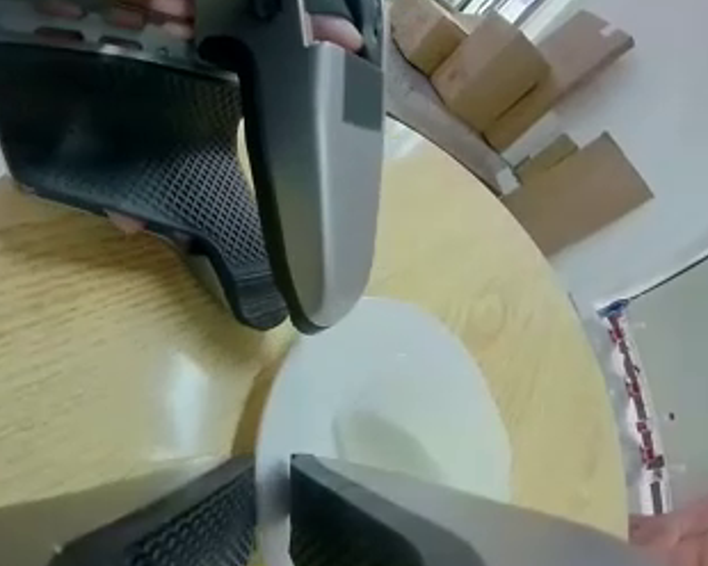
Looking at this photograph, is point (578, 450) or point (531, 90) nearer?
point (578, 450)

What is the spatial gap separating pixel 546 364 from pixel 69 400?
0.31 m

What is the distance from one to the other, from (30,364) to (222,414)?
60 mm

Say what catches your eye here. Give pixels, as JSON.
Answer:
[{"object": "plate", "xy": [409, 405]}]

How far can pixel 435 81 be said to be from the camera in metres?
2.36

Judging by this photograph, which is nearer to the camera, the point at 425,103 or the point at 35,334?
the point at 35,334

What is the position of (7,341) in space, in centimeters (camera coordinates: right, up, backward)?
(-9.3, -1.6, -6.4)

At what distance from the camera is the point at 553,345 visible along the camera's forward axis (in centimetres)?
29.3

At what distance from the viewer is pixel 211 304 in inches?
4.39

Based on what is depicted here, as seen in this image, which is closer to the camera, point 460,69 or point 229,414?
point 229,414

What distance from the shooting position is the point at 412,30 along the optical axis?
2335mm

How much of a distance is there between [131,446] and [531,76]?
273.2 centimetres

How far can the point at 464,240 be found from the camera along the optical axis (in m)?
0.26

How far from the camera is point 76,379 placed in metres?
0.07

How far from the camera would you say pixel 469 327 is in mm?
212

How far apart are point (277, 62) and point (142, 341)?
0.09 m

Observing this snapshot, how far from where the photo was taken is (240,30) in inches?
2.76

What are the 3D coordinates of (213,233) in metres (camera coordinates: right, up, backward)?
(-0.044, 0.016, -0.104)
